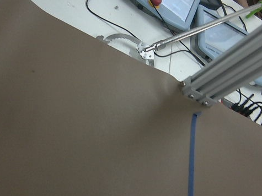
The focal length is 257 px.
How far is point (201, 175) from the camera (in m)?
0.406
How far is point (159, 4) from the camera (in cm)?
66.1
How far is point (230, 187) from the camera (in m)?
0.426
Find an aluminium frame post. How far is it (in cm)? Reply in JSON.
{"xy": [238, 65], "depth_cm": 39.1}
